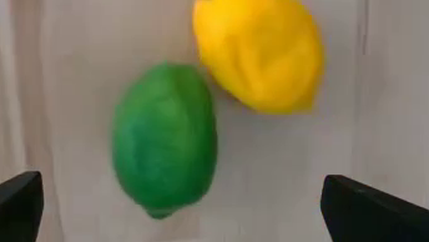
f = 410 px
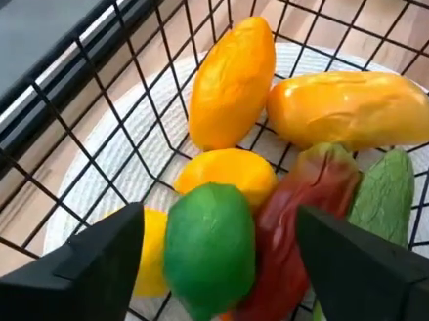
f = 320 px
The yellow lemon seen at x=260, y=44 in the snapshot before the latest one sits 166 mm from the camera.
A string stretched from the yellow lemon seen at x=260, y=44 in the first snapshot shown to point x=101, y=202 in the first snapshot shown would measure 110 mm.
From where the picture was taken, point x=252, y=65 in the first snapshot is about 168 mm away.
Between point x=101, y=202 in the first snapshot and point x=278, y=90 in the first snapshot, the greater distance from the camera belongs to point x=101, y=202 in the first snapshot.
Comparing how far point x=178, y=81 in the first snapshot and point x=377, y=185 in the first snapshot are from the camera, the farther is point x=377, y=185 in the first snapshot.
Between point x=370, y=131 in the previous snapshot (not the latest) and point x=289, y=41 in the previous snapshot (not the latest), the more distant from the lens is point x=370, y=131 in the previous snapshot (not the latest).
